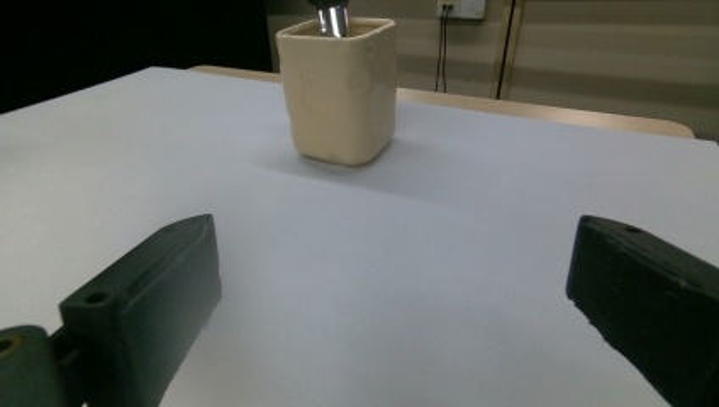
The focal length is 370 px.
The camera sees the spot at (423, 231) at a depth of 0.254m.
The cup at pixel (339, 90) and the spot at (704, 131) differ in depth, and the closer of them is the cup at pixel (339, 90).
The depth of the spot at (256, 105) exceeds that of the metal tool shaft at pixel (333, 17) by 0.151m.
In camera coordinates, the spot at (309, 192) has a depth of 0.301m.
As the crow flies, the cup at pixel (339, 90) to the metal tool shaft at pixel (333, 17) is 0.082m.
